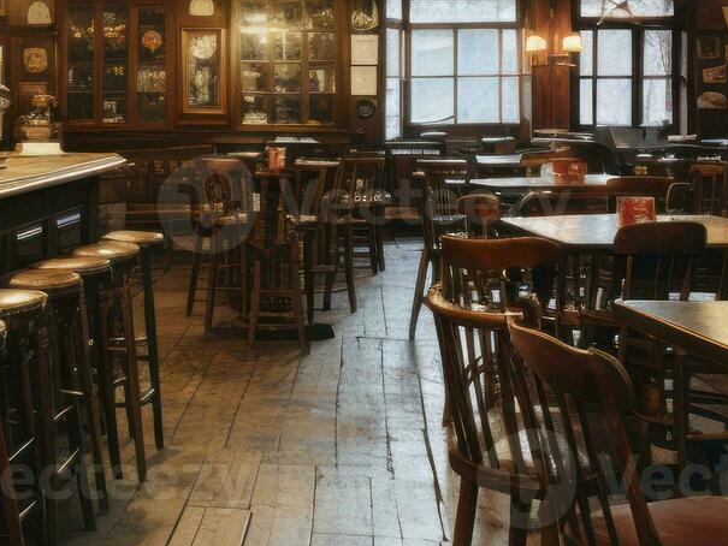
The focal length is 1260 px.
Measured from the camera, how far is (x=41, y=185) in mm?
4292

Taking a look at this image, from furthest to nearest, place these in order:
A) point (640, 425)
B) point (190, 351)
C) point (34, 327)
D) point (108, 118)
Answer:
point (108, 118) > point (190, 351) > point (640, 425) > point (34, 327)

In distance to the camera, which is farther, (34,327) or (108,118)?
(108,118)

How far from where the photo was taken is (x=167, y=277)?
1017 centimetres

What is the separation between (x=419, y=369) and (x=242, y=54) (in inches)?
261

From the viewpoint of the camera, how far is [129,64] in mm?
12198

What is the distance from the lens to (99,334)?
434 cm

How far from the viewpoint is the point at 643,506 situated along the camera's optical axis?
204cm

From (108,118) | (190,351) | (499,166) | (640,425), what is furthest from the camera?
(108,118)

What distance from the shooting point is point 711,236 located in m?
4.43

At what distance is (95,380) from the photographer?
4.62 meters

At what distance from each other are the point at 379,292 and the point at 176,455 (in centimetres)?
505

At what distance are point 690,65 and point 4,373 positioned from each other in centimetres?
1216

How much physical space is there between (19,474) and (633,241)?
78.1 inches

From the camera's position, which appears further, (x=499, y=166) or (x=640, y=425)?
(x=499, y=166)

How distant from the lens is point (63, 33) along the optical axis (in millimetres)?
11938

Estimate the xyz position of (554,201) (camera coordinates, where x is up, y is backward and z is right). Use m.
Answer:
(0.35, -6.41, 0.90)

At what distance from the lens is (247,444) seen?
5.03 metres

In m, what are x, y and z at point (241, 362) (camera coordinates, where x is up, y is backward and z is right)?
(-0.48, -6.75, -0.66)

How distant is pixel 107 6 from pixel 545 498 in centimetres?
1049

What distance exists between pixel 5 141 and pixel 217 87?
7.42 feet

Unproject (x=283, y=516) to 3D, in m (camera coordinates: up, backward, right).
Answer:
(-0.79, -4.11, -0.27)

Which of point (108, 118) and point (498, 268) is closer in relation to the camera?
point (498, 268)
